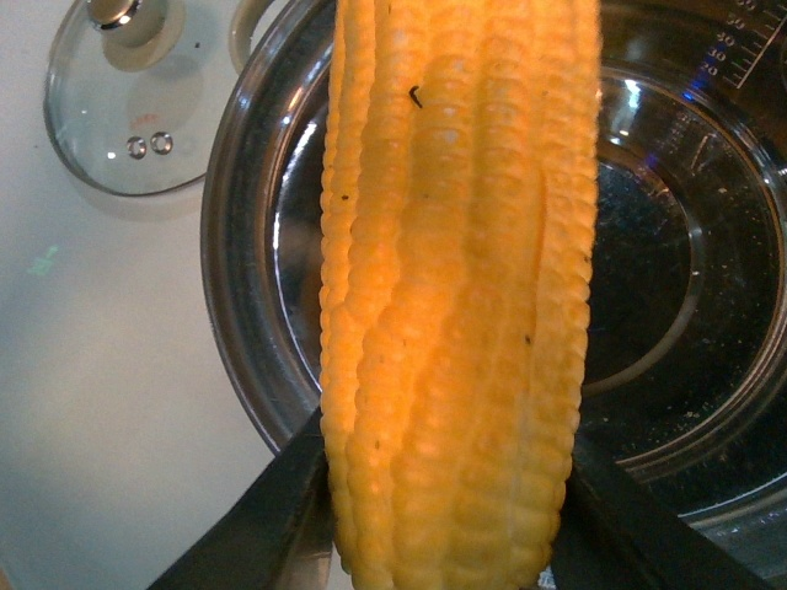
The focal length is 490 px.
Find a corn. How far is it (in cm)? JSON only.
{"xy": [460, 172], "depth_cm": 7.2}
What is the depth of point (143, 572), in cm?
29.1
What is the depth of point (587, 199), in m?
0.075
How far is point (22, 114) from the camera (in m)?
0.402
